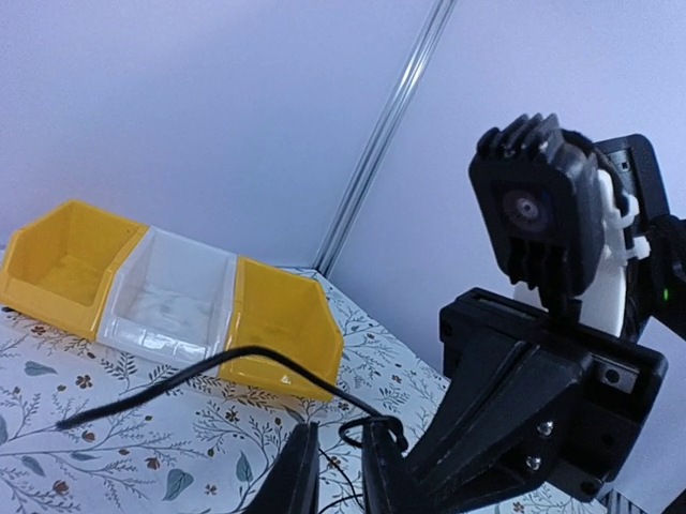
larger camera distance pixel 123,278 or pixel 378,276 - Pixel 378,276
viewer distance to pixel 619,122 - 43.5 cm
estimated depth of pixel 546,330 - 12.5 cm
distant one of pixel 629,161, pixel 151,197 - Pixel 151,197
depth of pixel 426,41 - 66.7 cm
